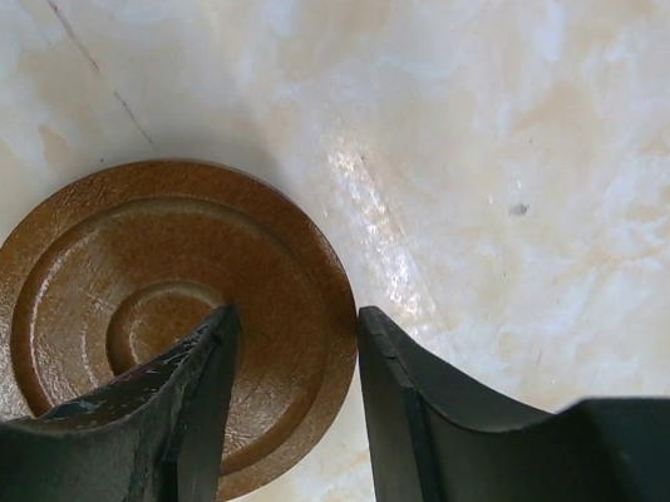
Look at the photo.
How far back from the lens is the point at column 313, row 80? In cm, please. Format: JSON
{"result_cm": 14.5}
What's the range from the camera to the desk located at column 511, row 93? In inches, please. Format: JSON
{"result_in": 6.2}
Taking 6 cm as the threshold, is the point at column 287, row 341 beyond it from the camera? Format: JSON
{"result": true}
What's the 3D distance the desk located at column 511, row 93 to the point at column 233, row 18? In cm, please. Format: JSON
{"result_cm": 8.8}
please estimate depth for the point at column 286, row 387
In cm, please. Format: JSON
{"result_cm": 15.2}
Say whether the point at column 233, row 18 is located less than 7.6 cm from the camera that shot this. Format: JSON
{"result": false}
